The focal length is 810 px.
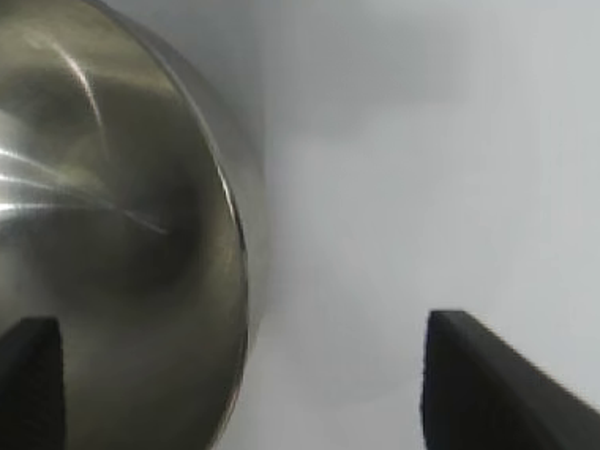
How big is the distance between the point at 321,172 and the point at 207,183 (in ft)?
0.157

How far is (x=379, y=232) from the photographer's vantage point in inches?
12.34

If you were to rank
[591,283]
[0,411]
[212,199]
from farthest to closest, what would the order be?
1. [212,199]
2. [591,283]
3. [0,411]

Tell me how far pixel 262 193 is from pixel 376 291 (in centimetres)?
5.8

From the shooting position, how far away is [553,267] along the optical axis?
0.297 meters

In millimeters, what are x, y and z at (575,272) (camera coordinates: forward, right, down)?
(295, 95, 16)

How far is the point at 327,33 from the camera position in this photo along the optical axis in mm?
307

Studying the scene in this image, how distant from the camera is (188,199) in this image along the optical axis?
0.333m

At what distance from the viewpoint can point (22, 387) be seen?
0.327ft

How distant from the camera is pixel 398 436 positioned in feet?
1.065

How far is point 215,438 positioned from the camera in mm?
254

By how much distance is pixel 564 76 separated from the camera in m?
0.285

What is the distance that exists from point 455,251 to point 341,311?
0.050 m

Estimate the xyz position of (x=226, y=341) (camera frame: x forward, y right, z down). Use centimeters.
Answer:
(31.9, -2.9, 4.6)

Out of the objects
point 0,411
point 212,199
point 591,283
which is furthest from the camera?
point 212,199

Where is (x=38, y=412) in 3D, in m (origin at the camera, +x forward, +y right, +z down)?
(0.106, -0.034, 0.025)

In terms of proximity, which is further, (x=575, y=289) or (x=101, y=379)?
(x=101, y=379)

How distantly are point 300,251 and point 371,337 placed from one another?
42 millimetres

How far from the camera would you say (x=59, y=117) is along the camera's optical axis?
339mm

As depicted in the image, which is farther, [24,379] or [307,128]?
[307,128]

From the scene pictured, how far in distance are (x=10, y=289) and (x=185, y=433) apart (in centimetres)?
11.6

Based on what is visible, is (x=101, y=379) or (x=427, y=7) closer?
(x=427, y=7)

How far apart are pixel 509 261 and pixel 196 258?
12.2 cm
